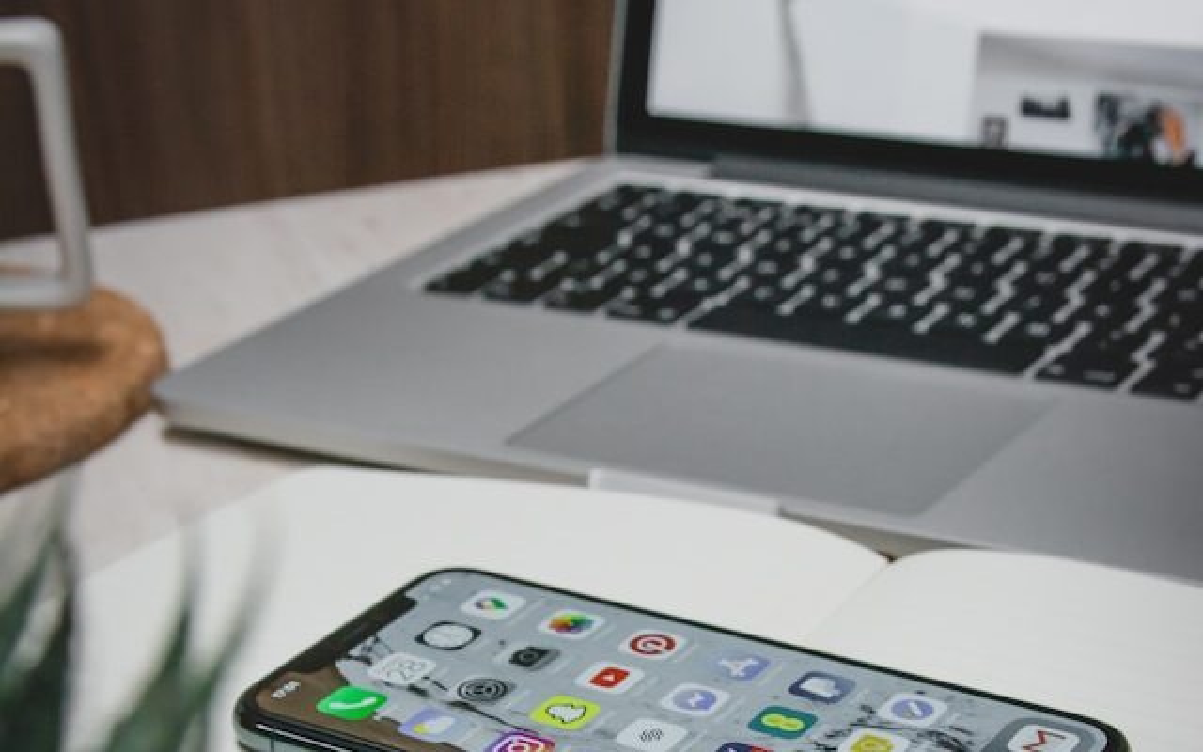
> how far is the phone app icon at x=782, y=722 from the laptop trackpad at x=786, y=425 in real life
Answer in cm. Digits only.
13.5
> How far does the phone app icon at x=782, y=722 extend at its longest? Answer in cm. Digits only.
1.1
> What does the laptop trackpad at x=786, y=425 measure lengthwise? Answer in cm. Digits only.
10.7
